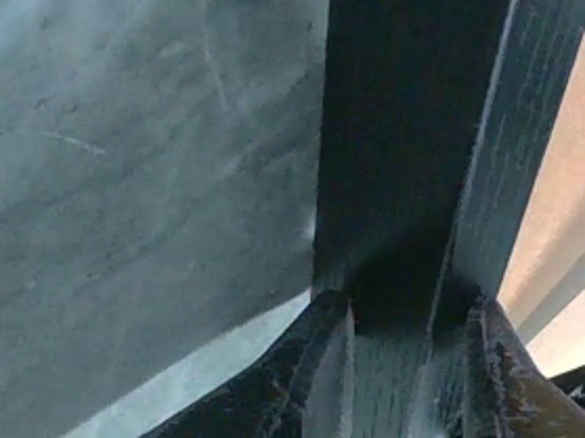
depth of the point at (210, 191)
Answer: 12.0 cm
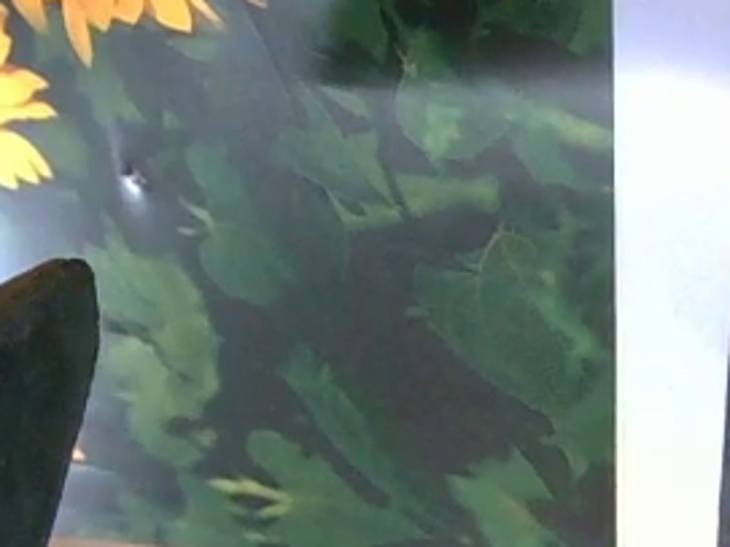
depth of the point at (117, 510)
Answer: 23.8 cm
